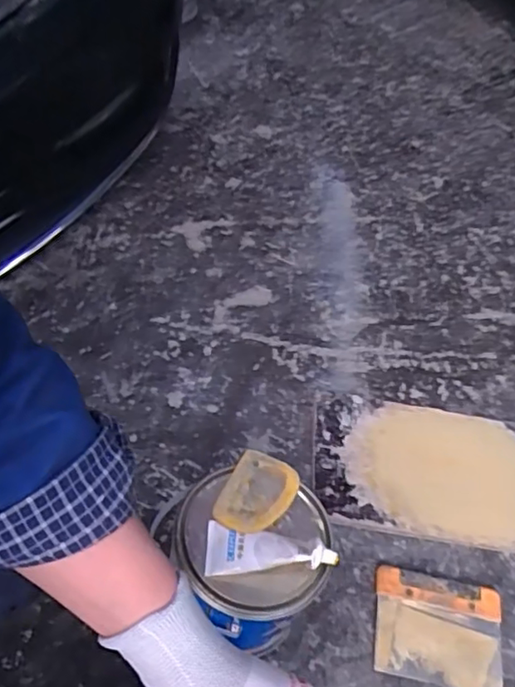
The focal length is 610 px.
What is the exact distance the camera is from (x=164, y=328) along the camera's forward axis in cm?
94.3

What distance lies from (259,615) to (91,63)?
94.3 cm

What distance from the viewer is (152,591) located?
34.5cm

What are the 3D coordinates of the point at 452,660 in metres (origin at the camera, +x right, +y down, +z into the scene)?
(0.224, 0.365, 0.686)

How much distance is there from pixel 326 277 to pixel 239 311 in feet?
0.63

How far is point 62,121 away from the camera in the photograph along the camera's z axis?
107.9cm

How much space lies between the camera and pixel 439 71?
1757mm

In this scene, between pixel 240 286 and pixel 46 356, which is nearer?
pixel 46 356

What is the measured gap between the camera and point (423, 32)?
1.91 m

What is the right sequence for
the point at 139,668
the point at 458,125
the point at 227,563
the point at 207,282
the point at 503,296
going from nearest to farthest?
the point at 139,668, the point at 227,563, the point at 207,282, the point at 503,296, the point at 458,125

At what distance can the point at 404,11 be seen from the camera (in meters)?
1.98

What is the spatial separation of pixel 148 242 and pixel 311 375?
377mm

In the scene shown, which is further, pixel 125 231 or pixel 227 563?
pixel 125 231

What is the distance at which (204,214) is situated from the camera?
114.3 centimetres

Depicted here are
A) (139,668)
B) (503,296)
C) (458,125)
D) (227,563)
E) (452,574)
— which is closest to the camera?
(139,668)

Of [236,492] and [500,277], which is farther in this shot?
[500,277]

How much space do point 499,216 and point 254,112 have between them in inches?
22.75

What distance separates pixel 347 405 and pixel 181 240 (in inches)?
16.99

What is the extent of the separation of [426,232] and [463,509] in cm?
61.3

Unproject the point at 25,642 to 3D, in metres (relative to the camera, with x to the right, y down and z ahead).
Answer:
(-0.252, 0.325, 0.629)

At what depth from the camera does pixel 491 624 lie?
720 millimetres

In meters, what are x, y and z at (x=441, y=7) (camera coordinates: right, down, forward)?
(0.591, -1.083, 2.077)

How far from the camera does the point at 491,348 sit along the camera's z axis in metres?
1.04
